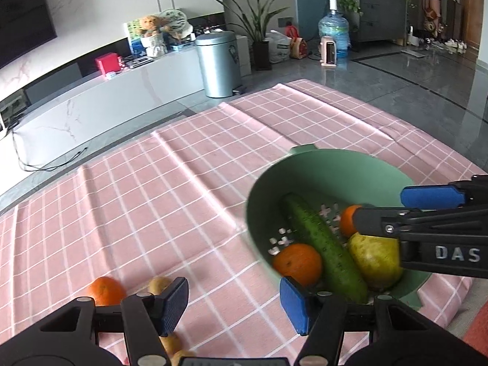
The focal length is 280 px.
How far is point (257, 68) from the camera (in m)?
1.891
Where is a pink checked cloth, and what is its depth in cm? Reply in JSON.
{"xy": [159, 206], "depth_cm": 39.4}
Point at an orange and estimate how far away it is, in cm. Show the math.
Pixel: (298, 261)
Endpoints: (279, 252), (322, 273)
Size in pixels = √((322 − 279)² + (273 − 252)²) = 48 px
Real size ≈ 4.4 cm
Depth = focal length × real size ÷ size in pixels = 280 × 4.4 ÷ 48 = 25.7 cm
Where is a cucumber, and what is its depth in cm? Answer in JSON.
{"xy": [341, 276], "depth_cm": 23.6}
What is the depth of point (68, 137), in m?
1.388
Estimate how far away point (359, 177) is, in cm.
30.9
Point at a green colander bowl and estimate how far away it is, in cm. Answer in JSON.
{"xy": [335, 179], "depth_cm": 32.3}
